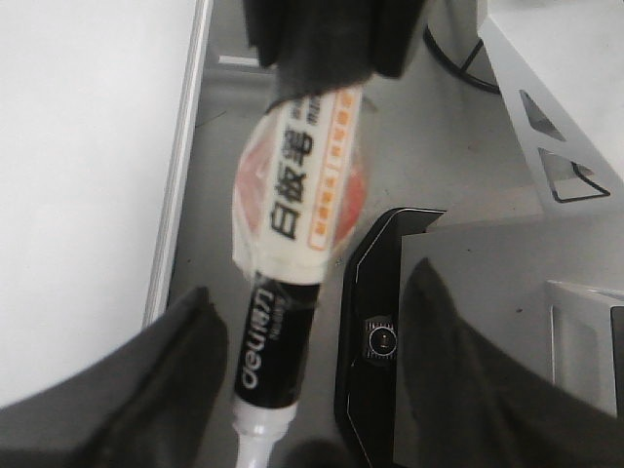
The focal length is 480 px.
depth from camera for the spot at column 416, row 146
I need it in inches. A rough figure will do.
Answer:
45
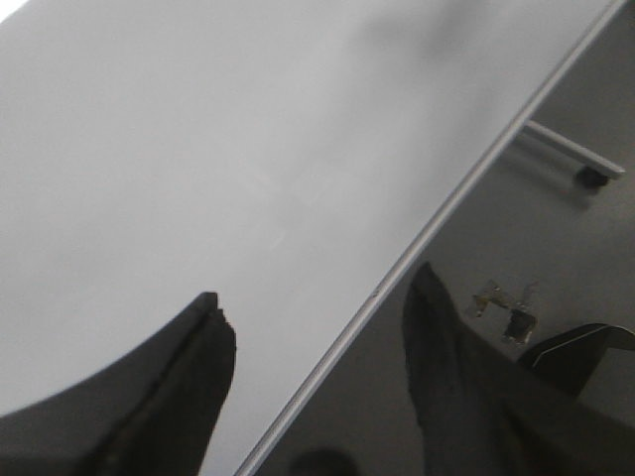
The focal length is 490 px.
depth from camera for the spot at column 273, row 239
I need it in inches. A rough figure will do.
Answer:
14
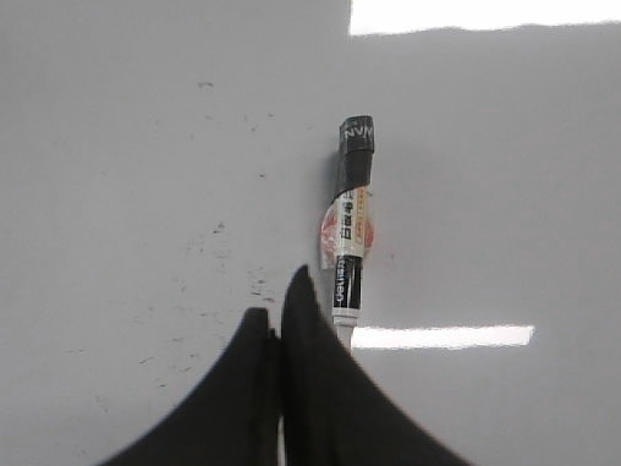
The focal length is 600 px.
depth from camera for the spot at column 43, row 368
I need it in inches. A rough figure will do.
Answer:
13
